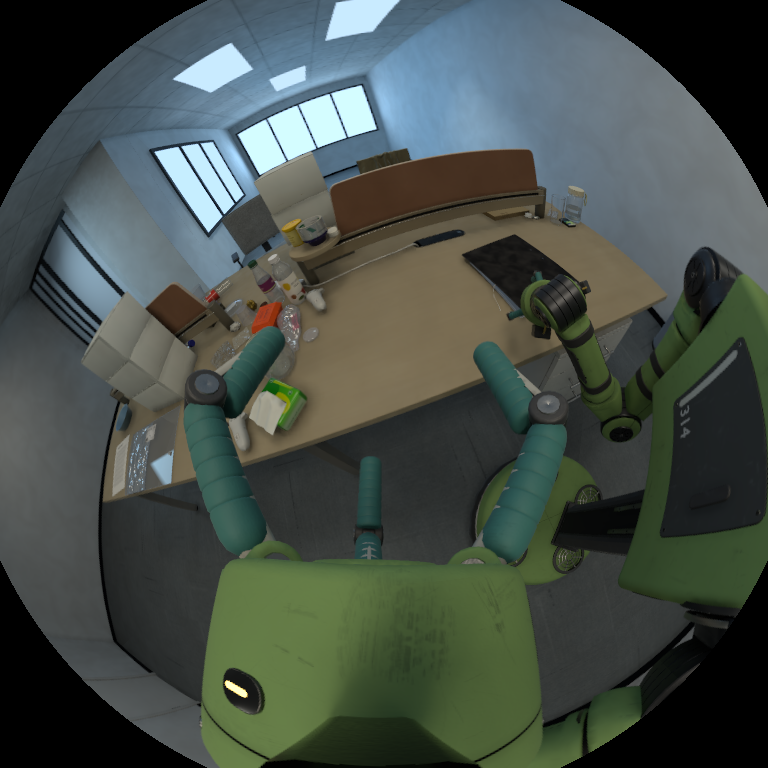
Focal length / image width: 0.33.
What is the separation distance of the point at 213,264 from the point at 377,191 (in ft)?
9.659

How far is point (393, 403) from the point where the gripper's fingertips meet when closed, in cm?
41.7

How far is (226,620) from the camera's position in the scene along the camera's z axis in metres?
0.024

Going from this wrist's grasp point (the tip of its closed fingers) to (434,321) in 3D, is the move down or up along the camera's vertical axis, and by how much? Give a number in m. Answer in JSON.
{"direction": "up", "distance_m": 0.164}

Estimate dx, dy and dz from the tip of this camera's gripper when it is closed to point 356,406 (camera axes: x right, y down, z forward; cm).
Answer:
(-5.8, 4.6, 43.5)

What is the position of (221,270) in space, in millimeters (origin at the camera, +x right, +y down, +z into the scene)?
(-2124, -1483, 2627)

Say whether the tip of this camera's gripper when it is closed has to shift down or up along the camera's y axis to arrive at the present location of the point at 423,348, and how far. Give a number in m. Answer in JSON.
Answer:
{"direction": "up", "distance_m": 0.089}

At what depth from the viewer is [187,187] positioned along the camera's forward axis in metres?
1.916

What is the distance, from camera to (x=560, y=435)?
0.062 meters

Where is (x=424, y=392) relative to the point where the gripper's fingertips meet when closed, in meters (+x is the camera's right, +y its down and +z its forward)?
(0.090, 0.014, 0.408)

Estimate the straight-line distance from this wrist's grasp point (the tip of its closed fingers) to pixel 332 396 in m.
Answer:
0.481

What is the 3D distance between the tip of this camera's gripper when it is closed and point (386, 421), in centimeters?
122.7

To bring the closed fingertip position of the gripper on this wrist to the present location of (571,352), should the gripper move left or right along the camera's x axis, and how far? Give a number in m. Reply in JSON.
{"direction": "right", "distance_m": 0.276}

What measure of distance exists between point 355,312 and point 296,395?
307 millimetres

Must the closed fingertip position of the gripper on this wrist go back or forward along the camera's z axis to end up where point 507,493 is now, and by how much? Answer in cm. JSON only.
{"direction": "back", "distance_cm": 7.2}

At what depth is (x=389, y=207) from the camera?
2.259ft

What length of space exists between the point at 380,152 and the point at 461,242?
722.9cm

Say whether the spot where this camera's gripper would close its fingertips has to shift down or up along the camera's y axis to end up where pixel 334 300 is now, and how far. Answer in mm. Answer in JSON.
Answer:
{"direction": "up", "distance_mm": 274}

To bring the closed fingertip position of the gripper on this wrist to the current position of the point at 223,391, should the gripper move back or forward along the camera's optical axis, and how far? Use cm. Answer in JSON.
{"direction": "back", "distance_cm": 6.4}

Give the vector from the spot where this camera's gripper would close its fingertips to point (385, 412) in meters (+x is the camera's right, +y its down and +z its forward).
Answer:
(0.007, 0.056, 0.409)
